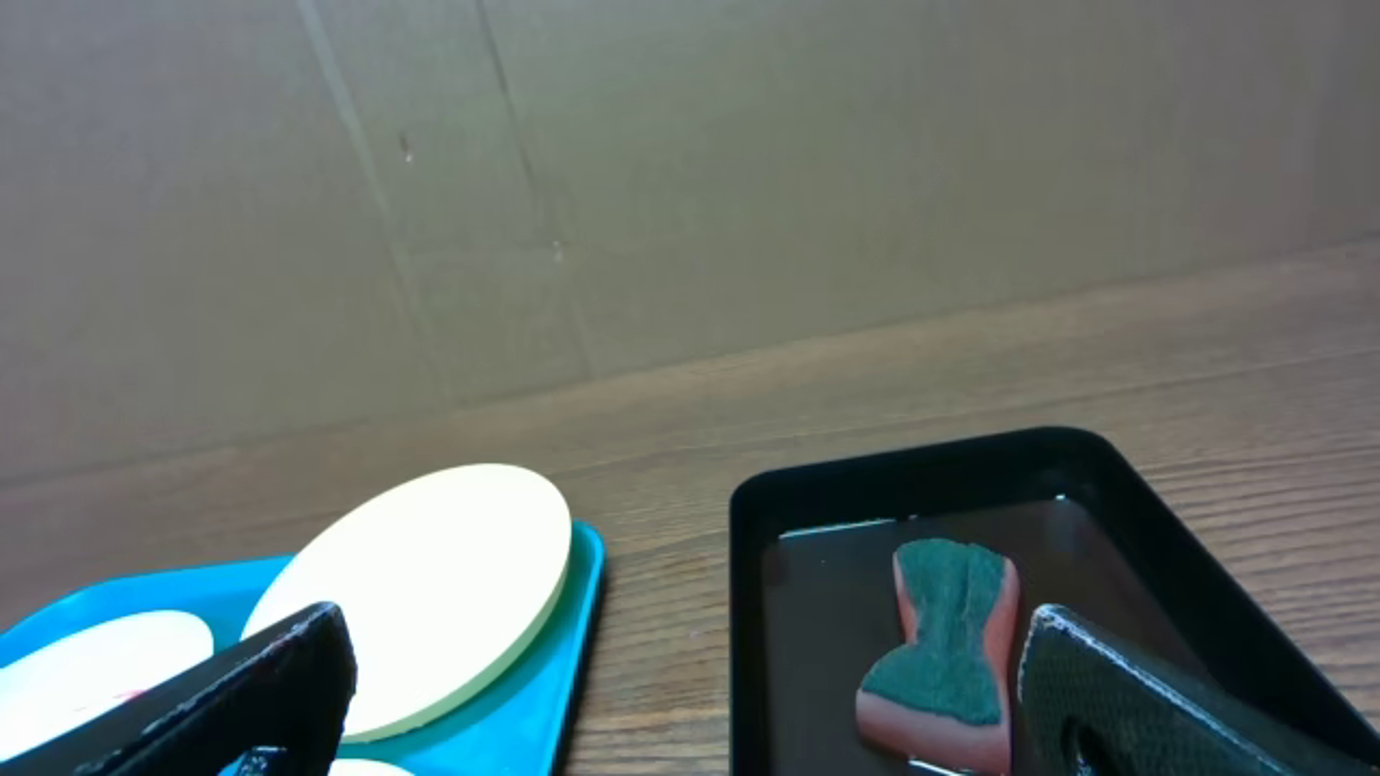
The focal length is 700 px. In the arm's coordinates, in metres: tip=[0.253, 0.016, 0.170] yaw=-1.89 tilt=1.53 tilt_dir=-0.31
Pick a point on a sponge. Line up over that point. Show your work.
Sponge: at (932, 693)
Where the gripper would land: below the picture
Error right in the picture ≈ 0.055 m
Error up in the picture ≈ 0.104 m
Picture right, in the arm's axes = (cos(yaw), sin(yaw)) = (cos(-1.89), sin(-1.89)) = (-0.314, -0.949)
Picture up, in the arm's axes = (-sin(yaw), cos(yaw)) = (0.949, -0.314)
Move = error right × picture right + error up × picture up = 0.055 × (-0.314, -0.949) + 0.104 × (0.949, -0.314) = (0.081, -0.085) m
Goal = tip + move = (0.253, 0.016) + (0.081, -0.085) = (0.334, -0.069) m
Distance to move = √(0.081² + (-0.085)²) = 0.117 m
Lined up already (within 0.02 m)? 0.117 ≥ 0.02, so no
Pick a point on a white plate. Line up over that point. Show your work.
White plate: at (438, 563)
Where the gripper would land: below the picture
Error right in the picture ≈ -0.192 m
Error up in the picture ≈ 0.255 m
Picture right, in the arm's axes = (cos(yaw), sin(yaw)) = (cos(-1.89), sin(-1.89)) = (-0.314, -0.949)
Picture up, in the arm's axes = (-sin(yaw), cos(yaw)) = (0.949, -0.314)
Move = error right × picture right + error up × picture up = -0.192 × (-0.314, -0.949) + 0.255 × (0.949, -0.314) = (0.302, 0.102) m
Goal = tip + move = (0.253, 0.016) + (0.302, 0.102) = (0.555, 0.118) m
Distance to move = √(0.302² + 0.102²) = 0.319 m
Lined up already (within 0.02 m)? 0.319 ≥ 0.02, so no
